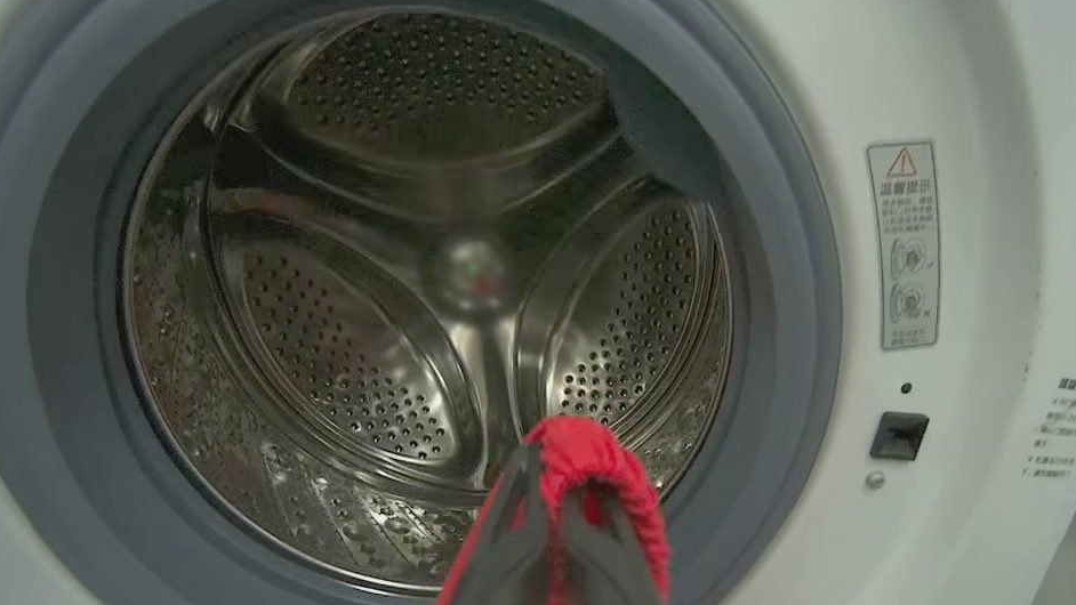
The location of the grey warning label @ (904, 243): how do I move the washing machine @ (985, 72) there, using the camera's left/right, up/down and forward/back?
Left 0.014 meters, down 0.052 meters, forward 0.026 meters.
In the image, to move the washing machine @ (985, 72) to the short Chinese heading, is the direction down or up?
Down.
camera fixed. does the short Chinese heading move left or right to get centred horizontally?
Left.
